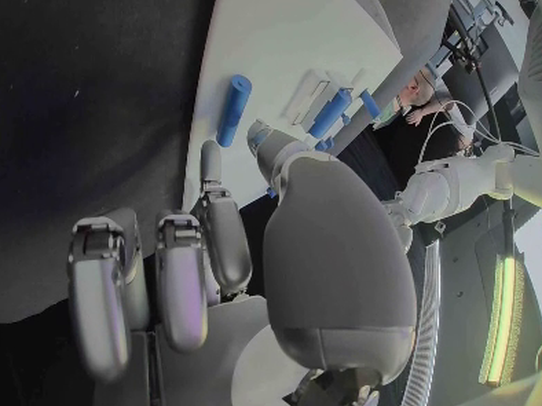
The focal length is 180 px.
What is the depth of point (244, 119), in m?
0.159
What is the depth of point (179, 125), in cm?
13.2
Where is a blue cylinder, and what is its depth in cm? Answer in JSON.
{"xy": [240, 86], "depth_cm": 11.0}
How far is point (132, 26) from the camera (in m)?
0.061
